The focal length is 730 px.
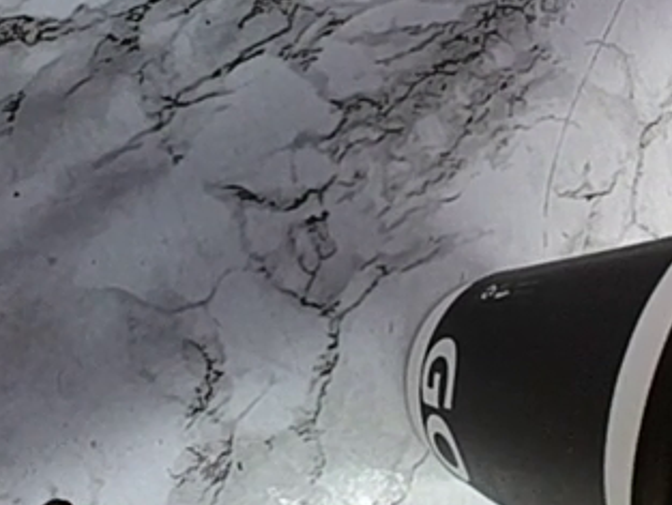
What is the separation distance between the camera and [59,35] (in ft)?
0.559

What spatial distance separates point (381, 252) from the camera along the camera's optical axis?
0.204 m

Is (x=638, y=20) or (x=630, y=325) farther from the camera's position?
(x=638, y=20)

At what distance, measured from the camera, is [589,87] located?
0.798 ft

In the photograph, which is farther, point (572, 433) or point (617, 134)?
point (617, 134)

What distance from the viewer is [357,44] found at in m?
0.205

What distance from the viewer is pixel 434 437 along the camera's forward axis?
188 mm

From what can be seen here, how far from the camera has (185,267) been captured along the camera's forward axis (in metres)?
0.181

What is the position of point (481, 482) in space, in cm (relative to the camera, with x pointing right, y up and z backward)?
(3.4, -5.5, -16.4)

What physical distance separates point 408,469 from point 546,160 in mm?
109

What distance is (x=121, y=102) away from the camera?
0.176 meters

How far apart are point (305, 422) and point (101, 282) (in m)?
0.064

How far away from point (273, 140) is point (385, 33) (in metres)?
0.050

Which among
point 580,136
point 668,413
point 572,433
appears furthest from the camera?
point 580,136

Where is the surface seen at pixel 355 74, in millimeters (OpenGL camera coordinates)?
(5, 51, -205)

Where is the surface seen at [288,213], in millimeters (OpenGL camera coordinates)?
(-13, 10, -193)

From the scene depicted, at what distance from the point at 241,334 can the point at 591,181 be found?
0.132 metres

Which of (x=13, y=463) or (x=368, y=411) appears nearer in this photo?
(x=13, y=463)

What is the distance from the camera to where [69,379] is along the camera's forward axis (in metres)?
0.167

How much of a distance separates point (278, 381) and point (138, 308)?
0.134ft

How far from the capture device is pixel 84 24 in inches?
6.83

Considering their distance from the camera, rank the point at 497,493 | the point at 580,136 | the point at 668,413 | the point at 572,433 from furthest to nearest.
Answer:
the point at 580,136, the point at 497,493, the point at 572,433, the point at 668,413

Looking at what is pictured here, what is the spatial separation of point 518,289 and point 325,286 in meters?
0.053
